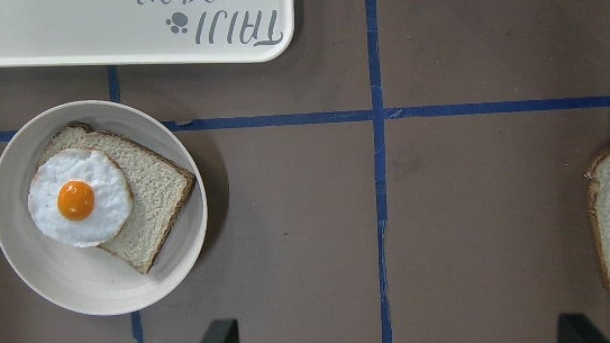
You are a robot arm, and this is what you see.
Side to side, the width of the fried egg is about 3.7 inches.
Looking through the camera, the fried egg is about 18.2 inches away.
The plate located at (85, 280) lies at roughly 19.6 inches from the camera.
